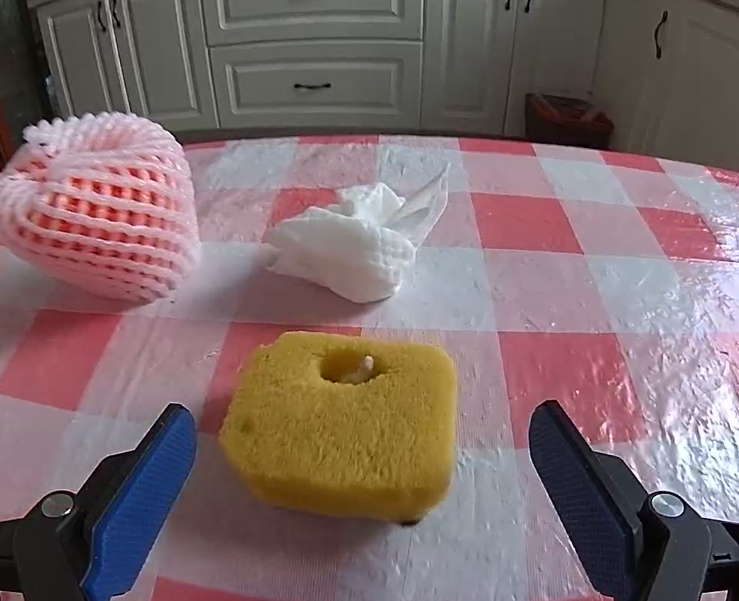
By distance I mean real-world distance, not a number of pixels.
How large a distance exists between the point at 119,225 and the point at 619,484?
18.1cm

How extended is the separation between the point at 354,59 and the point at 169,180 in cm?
141.2

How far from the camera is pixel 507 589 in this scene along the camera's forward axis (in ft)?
0.384

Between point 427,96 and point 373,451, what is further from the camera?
point 427,96

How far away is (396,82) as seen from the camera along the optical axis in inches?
56.12

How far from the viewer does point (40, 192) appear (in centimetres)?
14.6

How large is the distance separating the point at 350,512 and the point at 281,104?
160.7 centimetres

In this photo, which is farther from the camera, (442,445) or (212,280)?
(212,280)

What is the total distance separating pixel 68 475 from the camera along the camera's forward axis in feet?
0.460

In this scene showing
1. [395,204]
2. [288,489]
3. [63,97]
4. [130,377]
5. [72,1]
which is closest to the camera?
[288,489]

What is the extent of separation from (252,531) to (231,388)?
59mm

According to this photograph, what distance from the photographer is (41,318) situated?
0.651 feet

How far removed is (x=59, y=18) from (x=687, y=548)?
6.794ft

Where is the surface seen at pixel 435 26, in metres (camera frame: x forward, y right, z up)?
(1.278, 0.213, 0.863)

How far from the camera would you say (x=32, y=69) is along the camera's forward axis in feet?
4.891

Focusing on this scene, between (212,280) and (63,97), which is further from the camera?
(63,97)

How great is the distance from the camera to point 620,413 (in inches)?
6.32

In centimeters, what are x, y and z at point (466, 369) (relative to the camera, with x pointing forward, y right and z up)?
(17.9, 3.8, -2.7)

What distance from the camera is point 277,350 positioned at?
0.487 feet

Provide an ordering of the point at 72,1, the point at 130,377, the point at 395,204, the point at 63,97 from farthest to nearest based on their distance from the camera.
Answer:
the point at 63,97 > the point at 72,1 > the point at 395,204 > the point at 130,377

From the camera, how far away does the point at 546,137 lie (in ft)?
4.105

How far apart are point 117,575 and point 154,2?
1.754 m

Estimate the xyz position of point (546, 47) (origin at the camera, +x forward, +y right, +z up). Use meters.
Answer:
(1.269, 0.578, 0.814)
